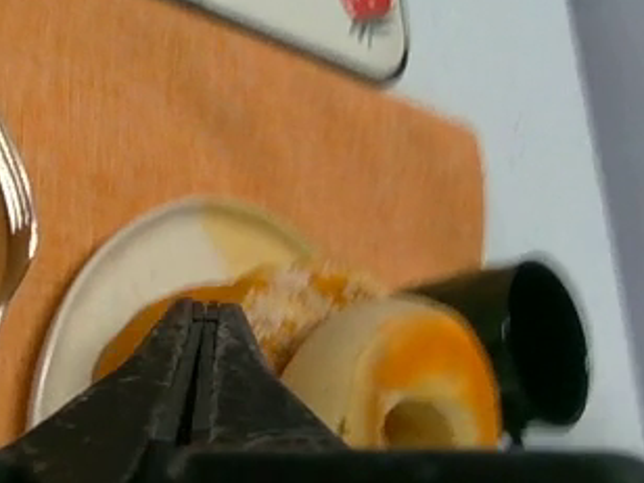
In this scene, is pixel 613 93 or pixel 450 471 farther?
pixel 613 93

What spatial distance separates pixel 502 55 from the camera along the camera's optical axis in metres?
0.694

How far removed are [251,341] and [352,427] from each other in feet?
0.374

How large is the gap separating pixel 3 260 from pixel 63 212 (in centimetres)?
3.4

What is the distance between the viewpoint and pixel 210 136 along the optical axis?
1.258 feet

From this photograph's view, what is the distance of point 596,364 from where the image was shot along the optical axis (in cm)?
71.2

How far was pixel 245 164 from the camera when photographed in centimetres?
39.8

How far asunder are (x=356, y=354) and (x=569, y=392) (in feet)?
0.820

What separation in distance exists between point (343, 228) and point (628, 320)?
490mm

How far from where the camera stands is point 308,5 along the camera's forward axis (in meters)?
0.481

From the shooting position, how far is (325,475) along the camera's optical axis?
0.034m

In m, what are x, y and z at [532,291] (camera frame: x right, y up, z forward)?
(0.112, -0.027, 0.457)

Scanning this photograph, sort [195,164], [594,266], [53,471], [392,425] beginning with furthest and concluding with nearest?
[594,266] → [195,164] → [392,425] → [53,471]

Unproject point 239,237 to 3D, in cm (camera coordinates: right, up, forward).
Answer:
(-3.9, 0.2, 38.0)

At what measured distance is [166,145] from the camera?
361 millimetres

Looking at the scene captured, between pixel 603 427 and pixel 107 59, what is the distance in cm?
52.7

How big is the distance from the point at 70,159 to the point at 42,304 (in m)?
0.060

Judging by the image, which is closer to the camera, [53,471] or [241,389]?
[53,471]

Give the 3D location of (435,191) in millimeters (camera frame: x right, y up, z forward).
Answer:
(69, 31, 514)

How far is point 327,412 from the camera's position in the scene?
0.227 meters

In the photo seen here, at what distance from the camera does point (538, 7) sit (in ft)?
2.570

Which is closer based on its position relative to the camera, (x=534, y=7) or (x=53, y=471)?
(x=53, y=471)

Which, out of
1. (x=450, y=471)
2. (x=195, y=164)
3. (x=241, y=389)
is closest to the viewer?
(x=450, y=471)
